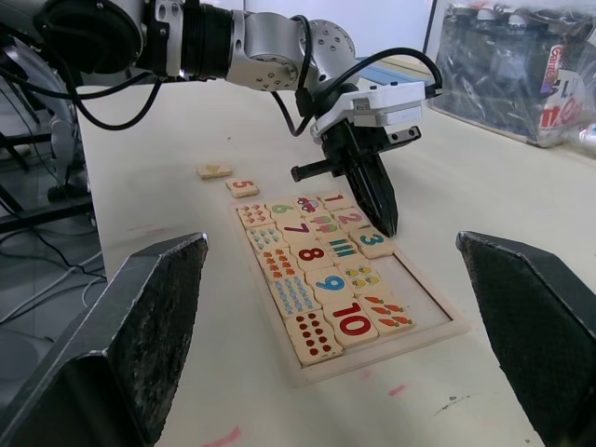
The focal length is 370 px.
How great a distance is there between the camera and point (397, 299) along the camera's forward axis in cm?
26.6

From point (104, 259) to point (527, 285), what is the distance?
0.996 ft

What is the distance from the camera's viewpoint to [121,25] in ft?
0.858

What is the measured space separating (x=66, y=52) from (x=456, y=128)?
53.1cm

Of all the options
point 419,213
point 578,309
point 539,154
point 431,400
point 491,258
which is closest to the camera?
point 578,309

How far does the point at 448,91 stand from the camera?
62.2cm

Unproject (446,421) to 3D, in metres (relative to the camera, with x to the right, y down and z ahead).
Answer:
(0.080, 0.108, 0.195)

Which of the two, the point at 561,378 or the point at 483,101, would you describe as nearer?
the point at 561,378

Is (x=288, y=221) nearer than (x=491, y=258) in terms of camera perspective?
No

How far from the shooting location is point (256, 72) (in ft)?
1.063

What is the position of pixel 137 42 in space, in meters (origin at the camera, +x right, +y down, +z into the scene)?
(-0.124, -0.139, 0.275)

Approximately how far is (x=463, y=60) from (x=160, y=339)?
26.01 inches

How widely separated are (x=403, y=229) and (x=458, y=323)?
0.357 feet

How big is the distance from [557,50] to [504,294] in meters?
0.551

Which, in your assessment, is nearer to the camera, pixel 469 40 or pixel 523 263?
pixel 523 263

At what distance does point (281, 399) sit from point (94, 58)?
10.92 inches

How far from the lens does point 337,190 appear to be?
393 millimetres

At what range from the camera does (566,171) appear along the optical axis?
466 mm

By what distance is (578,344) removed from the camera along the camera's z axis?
0.195 feet

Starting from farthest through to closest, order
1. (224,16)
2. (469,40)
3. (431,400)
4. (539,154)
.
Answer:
(469,40) > (539,154) > (224,16) > (431,400)

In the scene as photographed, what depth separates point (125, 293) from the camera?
0.065 meters

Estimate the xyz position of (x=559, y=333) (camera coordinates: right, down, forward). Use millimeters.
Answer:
(47, 20, 64)

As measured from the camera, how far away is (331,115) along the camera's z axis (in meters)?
0.306
